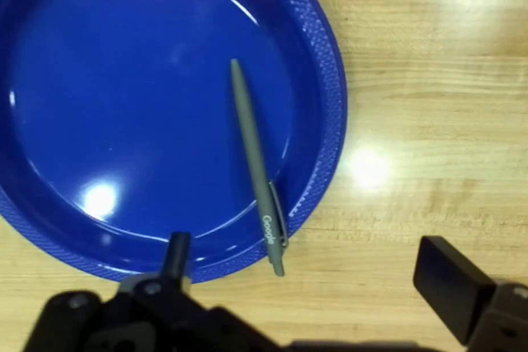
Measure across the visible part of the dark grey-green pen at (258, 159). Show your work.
True size ~ 13.9 cm
Edges: (236, 59), (284, 275)
Size in pixels = sqrt((284 - 236)**2 + (275 - 59)**2) = 221 px
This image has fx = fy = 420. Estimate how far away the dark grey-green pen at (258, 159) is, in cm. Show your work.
Depth = focal length * true size / size in pixels = 420 * 13.9 / 221 = 26.4 cm
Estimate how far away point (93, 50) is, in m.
0.240
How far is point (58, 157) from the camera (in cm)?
27.0
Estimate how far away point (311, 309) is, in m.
0.337
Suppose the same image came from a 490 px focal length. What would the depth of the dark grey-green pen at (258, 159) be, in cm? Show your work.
Depth = focal length * true size / size in pixels = 490 * 13.9 / 221 = 30.8 cm
